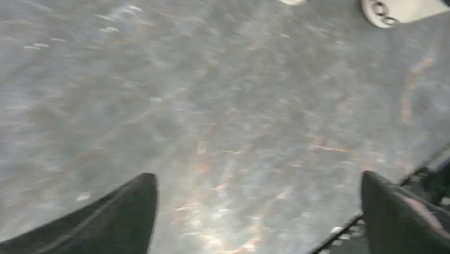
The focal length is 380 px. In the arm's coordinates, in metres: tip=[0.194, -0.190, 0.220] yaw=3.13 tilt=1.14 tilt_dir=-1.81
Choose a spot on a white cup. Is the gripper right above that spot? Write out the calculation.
White cup: at (400, 1)
Where the gripper would land: (152, 197)
Offset right in the image ≈ 0.252 m
Offset up in the image ≈ 0.221 m
Image right, in the arm's axes = (cos(yaw), sin(yaw)) = (cos(3.13), sin(3.13)) = (-1.000, 0.012)
Image up, in the arm's axes = (-sin(yaw), cos(yaw)) = (-0.012, -1.000)
Move = offset right × image right + offset up × image up = 0.252 × (-1.000, 0.012) + 0.221 × (-0.012, -1.000) = (-0.255, -0.218) m
Goal = tip + move = (0.194, -0.190) + (-0.255, -0.218) = (-0.061, -0.408) m
Length of the move = √((-0.255)² + (-0.218)²) = 0.335 m
Lined up (within 0.02 m)? 0.335 ≥ 0.02, so no
